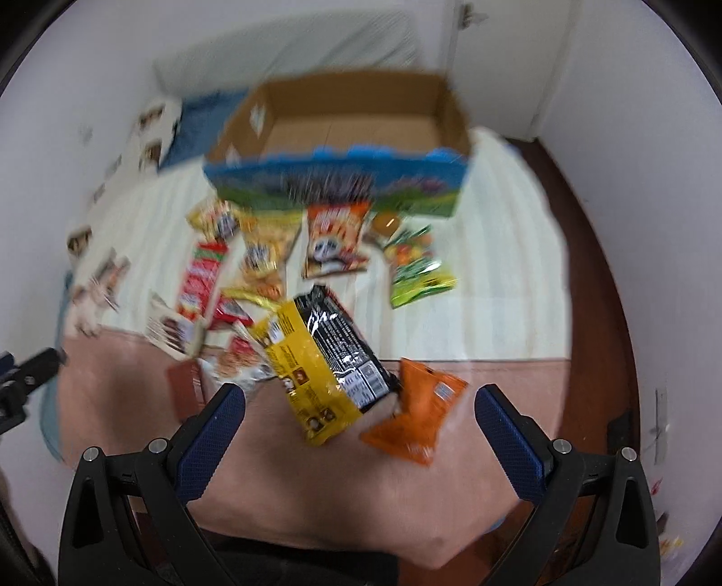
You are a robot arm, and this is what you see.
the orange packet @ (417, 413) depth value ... 0.295 m.
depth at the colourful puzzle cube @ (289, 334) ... Not in the image.
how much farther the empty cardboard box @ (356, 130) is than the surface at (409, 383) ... 0.125 m.
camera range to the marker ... No marker in view.
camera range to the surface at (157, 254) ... 0.388 m.
